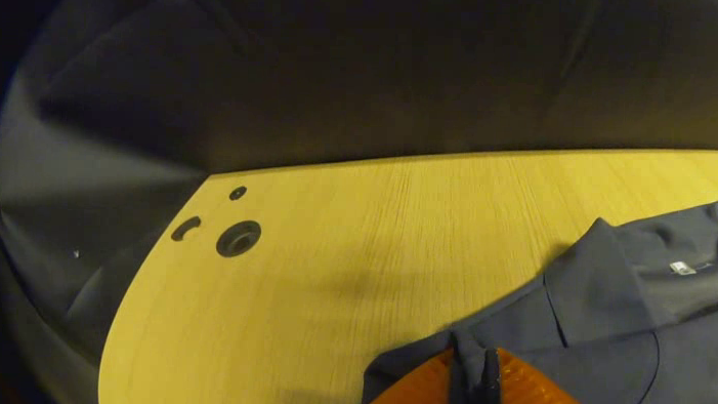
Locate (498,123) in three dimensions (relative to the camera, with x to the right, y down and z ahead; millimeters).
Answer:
(129, -87, 284)

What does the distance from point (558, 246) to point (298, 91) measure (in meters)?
0.270

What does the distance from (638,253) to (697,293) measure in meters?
0.060

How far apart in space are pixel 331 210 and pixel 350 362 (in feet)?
0.539

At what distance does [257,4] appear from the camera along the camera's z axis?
0.695 ft

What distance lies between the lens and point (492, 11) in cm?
19.3

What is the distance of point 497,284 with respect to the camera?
0.669 feet

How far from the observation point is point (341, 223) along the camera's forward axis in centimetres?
29.6

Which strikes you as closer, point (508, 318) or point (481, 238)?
point (508, 318)

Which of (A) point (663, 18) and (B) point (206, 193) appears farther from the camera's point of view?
(B) point (206, 193)

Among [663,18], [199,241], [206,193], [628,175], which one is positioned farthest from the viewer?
[206,193]

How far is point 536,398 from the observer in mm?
76

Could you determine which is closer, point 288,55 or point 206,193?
point 288,55

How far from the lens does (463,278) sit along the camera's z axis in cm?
21.6

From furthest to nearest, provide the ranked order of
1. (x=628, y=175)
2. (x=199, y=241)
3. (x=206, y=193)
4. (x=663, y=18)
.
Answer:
(x=206, y=193)
(x=199, y=241)
(x=628, y=175)
(x=663, y=18)

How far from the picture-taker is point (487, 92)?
258mm

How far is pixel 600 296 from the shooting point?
5.99 inches

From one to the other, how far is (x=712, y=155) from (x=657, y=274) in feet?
0.935

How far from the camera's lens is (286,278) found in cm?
25.9

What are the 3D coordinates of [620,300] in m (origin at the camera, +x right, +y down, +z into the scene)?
(0.152, 0.070, 0.142)

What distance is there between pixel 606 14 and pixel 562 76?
0.077 metres

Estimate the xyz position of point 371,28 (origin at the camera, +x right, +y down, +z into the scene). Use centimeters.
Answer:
(-0.2, -15.0, 22.4)

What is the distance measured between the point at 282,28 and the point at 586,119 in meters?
0.297
